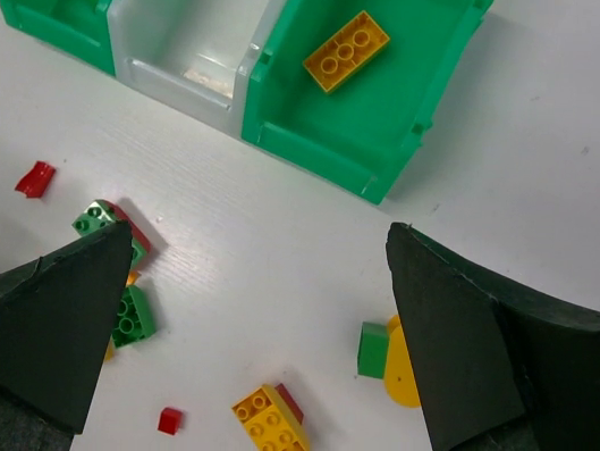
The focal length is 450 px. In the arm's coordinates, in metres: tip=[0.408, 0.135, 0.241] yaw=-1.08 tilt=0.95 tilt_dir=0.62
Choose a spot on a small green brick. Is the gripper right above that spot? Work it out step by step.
Small green brick: pixel (373, 334)
Spot straight below the gripper: (317, 215)
Gap right in the image ≈ 0.045 m
Gap up in the image ≈ -0.088 m
Image right, in the arm's axes = (cos(yaw), sin(yaw)) = (cos(-1.08), sin(-1.08)) = (0.471, -0.882)
Image up, in the arm's axes = (-sin(yaw), cos(yaw)) = (0.882, 0.471)
Move = gap right × image right + gap up × image up = 0.045 × (0.471, -0.882) + (-0.088) × (0.882, 0.471) = (-0.056, -0.081) m
Goal = tip + move = (0.408, 0.135) + (-0.056, -0.081) = (0.352, 0.054) m
Length of the move = √((-0.056)² + (-0.081)²) = 0.098 m
Lined up (within 0.02 m)? 0.098 ≥ 0.02, so no
